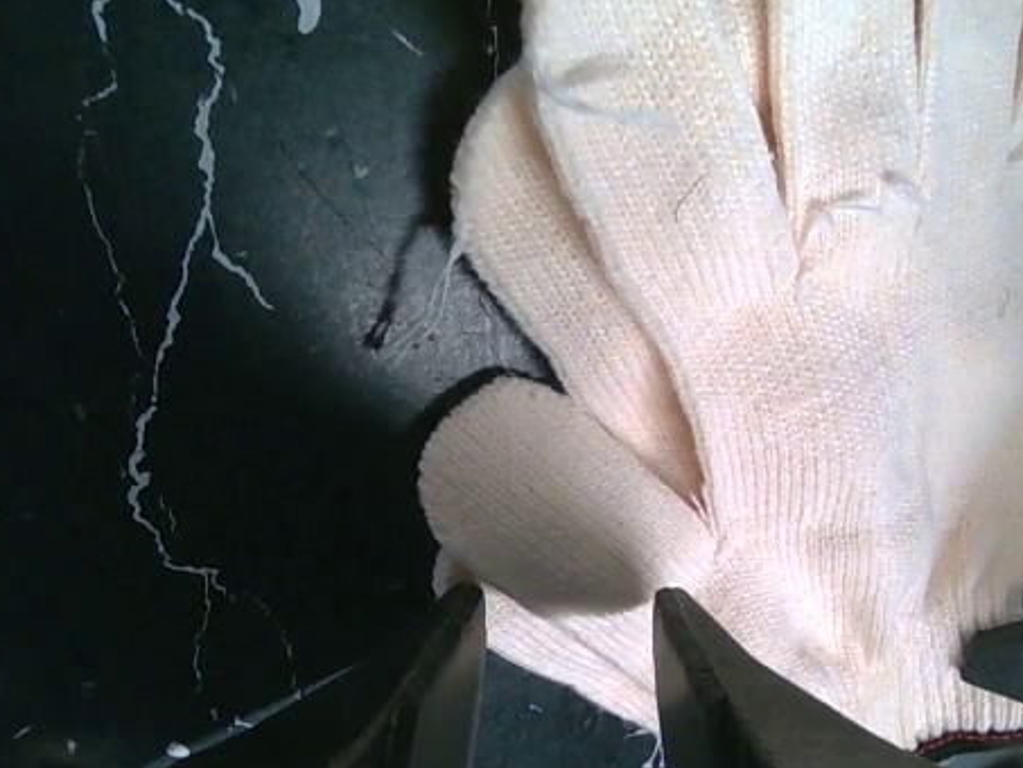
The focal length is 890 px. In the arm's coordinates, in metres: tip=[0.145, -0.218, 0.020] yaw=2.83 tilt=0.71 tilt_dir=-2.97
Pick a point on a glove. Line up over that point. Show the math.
Glove: at (764, 181)
Where the gripper would land: (557, 597)
Error right in the picture ≈ 0.030 m
Error up in the picture ≈ 0.065 m
Picture right, in the arm's axes = (cos(yaw), sin(yaw)) = (cos(2.83), sin(2.83)) = (-0.952, 0.307)
Picture up, in the arm's axes = (-sin(yaw), cos(yaw)) = (-0.307, -0.952)
Move = error right * picture right + error up * picture up = 0.030 * (-0.952, 0.307) + 0.065 * (-0.307, -0.952) = (-0.049, -0.053) m
Goal = tip + move = (0.145, -0.218) + (-0.049, -0.053) = (0.096, -0.271) m
Length of the move = sqrt((-0.049)^2 + (-0.053)^2) = 0.072 m
Lined up already (within 0.02 m)? 0.072 >= 0.02, so no
